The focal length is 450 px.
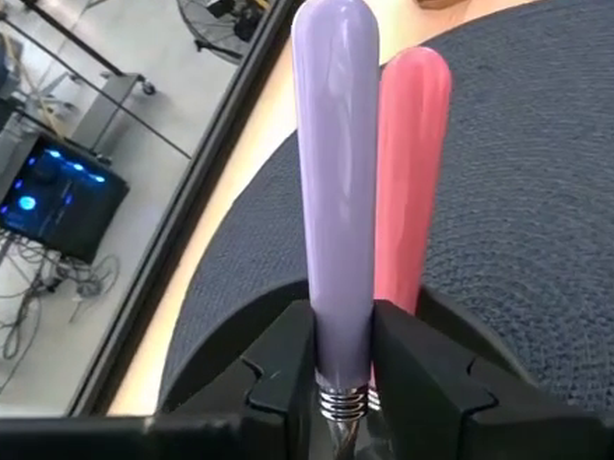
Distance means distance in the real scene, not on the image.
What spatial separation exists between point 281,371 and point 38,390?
258.9cm

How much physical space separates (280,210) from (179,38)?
291.8cm

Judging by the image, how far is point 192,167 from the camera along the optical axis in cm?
34.9

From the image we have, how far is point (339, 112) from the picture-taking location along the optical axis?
0.264ft

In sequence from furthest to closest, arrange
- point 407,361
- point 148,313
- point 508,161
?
point 148,313 > point 508,161 > point 407,361

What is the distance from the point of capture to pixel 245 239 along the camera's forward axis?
0.967 ft

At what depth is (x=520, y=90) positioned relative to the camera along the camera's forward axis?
0.740 feet

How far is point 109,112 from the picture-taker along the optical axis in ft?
9.30

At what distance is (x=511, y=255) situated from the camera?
0.19m

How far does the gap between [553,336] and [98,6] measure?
490.4cm

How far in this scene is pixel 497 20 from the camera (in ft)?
0.83

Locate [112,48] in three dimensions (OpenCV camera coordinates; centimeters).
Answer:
(-151.0, -141.0, 347.8)

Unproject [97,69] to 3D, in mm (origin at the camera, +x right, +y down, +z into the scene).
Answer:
(-1571, -1203, 3350)

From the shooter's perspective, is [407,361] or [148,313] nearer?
[407,361]

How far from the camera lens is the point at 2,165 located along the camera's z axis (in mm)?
2302

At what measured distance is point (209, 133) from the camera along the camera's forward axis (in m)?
0.36

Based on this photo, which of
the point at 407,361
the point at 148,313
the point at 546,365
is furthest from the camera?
the point at 148,313

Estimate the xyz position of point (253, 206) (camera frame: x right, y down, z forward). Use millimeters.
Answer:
(-36, -16, 303)

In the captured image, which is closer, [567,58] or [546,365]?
[546,365]

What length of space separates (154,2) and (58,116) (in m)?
1.13

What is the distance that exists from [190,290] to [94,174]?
7.782ft

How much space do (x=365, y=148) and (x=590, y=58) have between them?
187 mm

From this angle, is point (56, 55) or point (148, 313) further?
point (56, 55)
